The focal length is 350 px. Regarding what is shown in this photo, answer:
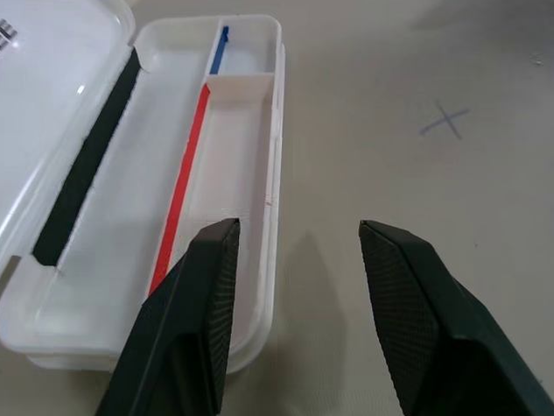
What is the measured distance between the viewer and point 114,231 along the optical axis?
0.459 ft

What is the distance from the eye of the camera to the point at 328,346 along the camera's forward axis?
0.109 metres

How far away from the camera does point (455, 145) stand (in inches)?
6.32

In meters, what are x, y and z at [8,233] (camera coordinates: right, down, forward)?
(-0.086, 0.008, 0.108)

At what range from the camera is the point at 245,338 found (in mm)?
102

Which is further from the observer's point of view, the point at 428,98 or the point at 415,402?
the point at 428,98

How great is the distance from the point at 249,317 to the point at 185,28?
17.7 cm

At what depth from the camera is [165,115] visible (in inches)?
7.05

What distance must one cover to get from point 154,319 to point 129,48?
0.528ft

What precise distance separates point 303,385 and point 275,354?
1.2cm

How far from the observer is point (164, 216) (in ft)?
0.469

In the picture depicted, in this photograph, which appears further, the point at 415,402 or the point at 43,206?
the point at 43,206

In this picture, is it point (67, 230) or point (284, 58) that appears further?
point (284, 58)

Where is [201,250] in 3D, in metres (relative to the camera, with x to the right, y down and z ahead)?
(-0.017, 0.009, 0.076)

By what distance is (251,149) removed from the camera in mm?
162

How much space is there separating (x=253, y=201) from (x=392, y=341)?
0.082 m

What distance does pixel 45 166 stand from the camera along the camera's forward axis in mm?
123

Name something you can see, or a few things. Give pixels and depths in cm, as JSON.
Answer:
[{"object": "small pencilled cross", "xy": [447, 117], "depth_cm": 17.1}]
